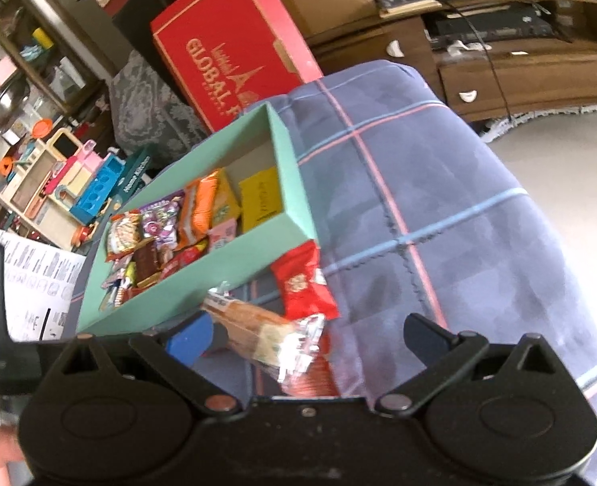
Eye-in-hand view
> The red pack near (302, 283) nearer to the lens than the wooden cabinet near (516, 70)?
Yes.
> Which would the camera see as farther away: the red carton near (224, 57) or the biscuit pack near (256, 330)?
The red carton.
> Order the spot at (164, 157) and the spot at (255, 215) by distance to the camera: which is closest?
The spot at (255, 215).
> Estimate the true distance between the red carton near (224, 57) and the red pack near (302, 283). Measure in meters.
0.625m.
